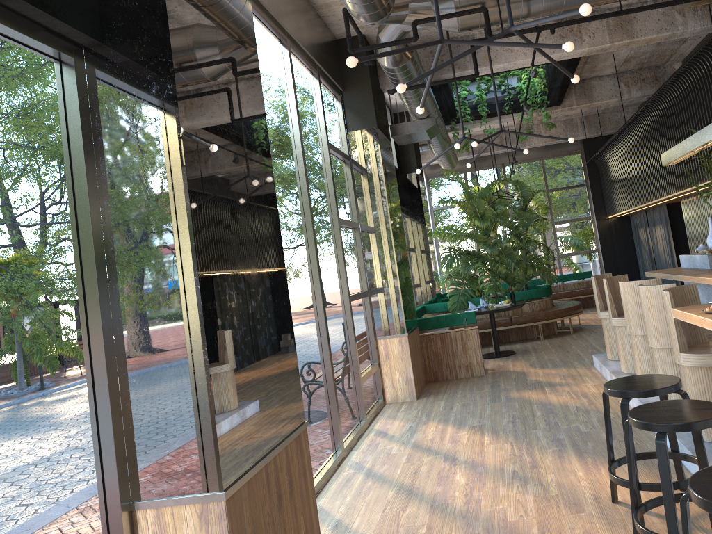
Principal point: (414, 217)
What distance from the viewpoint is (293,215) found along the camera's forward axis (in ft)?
16.9

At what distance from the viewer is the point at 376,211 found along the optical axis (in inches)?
292

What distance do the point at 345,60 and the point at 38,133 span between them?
18.2 feet

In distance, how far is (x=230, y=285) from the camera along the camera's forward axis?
2701mm

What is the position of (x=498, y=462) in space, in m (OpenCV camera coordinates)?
(0.62, 1.82, 4.60)

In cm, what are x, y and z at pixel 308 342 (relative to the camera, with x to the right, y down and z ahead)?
(-86, 101, 501)

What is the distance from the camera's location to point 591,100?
11115 mm

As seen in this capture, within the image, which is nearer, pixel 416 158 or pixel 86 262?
pixel 86 262

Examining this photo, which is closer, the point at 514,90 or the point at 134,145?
the point at 134,145

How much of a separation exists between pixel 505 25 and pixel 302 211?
4.13 m

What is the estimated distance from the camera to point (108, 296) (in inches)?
96.7

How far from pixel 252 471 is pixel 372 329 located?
4.67 meters

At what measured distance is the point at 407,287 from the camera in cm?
784

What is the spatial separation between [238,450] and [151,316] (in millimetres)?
654

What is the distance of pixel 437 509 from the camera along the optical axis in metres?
3.88

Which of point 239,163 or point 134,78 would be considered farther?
point 239,163

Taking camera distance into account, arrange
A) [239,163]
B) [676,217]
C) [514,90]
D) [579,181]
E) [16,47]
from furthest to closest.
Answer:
[579,181] > [676,217] > [514,90] > [239,163] > [16,47]

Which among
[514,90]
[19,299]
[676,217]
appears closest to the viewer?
[19,299]

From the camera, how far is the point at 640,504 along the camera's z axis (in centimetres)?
319

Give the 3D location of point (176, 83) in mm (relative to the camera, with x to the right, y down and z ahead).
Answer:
(-964, -540, 2493)

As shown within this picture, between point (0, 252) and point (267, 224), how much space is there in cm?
137

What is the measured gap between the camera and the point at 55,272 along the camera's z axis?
2.27 metres

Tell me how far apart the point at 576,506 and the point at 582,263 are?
11895 millimetres
